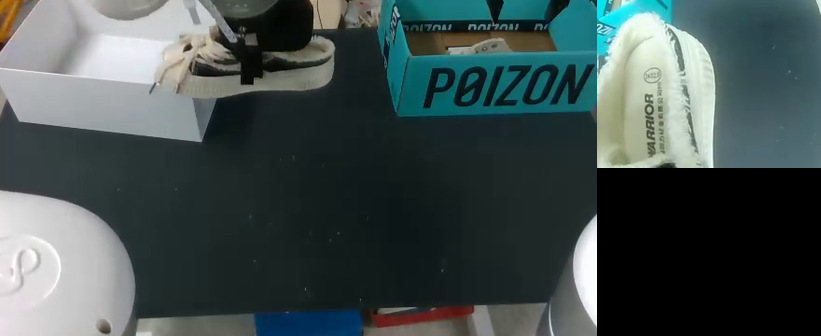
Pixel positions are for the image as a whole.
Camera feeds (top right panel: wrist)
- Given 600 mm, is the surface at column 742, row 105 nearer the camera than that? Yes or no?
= yes
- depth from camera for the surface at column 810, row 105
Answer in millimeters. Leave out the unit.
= 317
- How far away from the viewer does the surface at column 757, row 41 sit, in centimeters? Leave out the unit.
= 37.1
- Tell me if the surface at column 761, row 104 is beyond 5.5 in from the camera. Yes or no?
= yes
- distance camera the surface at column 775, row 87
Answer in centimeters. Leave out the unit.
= 34.5
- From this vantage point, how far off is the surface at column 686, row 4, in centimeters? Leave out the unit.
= 44.1
